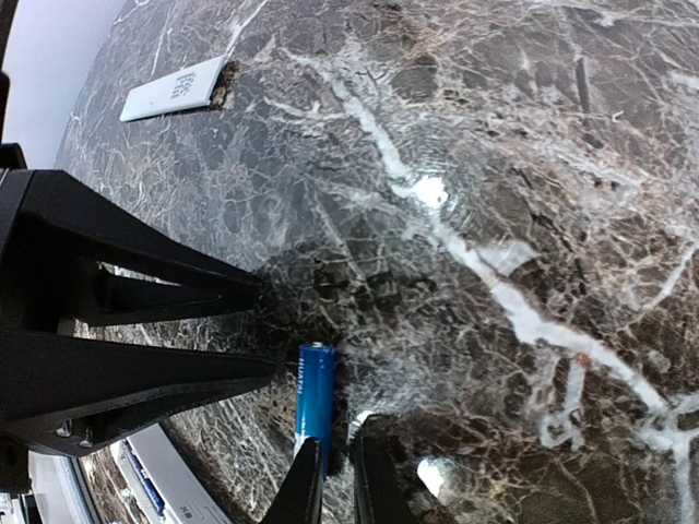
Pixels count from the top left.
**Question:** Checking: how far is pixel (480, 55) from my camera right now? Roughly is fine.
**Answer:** 9 centimeters.

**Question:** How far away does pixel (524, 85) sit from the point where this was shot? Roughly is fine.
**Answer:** 8 centimeters.

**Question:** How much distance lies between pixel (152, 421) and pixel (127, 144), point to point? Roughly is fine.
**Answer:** 22 centimeters.

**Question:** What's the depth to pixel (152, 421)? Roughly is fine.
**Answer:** 10 centimeters.

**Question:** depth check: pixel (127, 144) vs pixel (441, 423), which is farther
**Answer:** Pixel (127, 144).

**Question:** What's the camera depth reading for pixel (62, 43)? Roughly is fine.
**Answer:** 41 centimeters.

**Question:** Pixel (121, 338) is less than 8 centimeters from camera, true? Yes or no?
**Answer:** No.

